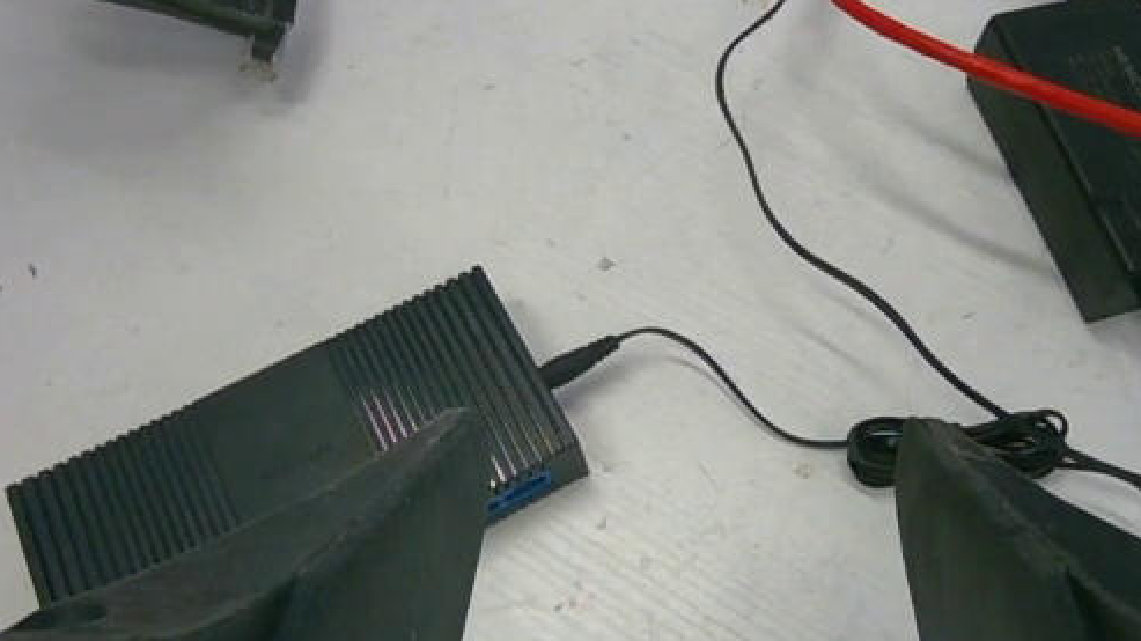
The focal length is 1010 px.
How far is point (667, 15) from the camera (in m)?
0.383
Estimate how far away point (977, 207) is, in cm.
34.9
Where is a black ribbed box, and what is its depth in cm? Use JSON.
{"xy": [271, 438], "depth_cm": 27.4}
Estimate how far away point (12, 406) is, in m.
0.303
